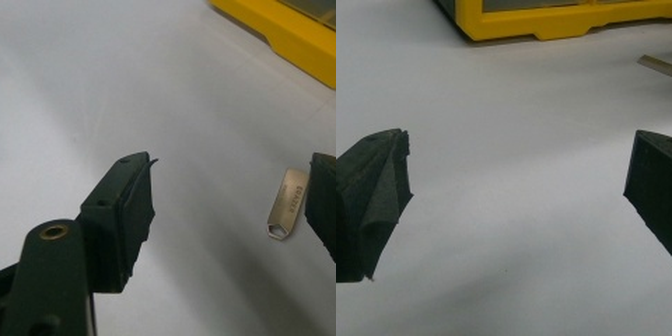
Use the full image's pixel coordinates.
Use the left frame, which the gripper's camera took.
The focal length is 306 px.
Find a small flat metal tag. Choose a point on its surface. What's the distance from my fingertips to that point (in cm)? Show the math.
Where the fingertips would meet: at (229, 185), depth ≈ 11.2 cm
Small flat metal tag: at (287, 203), depth ≈ 15.2 cm
Forward = object depth - fingertip depth = 15.2 - 11.2 = 4.0 cm
Right of the fingertips ≈ 3.2 cm
Down from the fingertips ≈ 1.1 cm
Distance = √(forward² + right² + down²) = √(4.0² + 3.2² + 1.1²) = 5.2 cm
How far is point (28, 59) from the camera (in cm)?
23.1
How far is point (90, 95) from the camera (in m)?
0.21
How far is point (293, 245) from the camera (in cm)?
14.5
